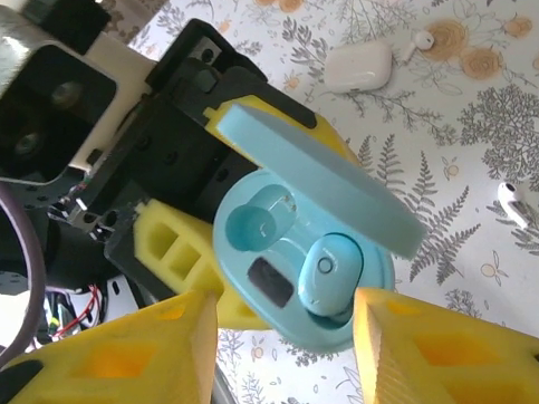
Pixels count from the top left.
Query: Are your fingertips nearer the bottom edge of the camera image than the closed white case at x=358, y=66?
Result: yes
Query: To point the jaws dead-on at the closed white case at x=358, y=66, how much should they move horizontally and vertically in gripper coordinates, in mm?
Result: 69 mm to the right, then 26 mm down
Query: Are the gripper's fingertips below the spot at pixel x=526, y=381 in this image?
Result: no
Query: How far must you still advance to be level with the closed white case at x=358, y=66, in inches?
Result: 11.7 in
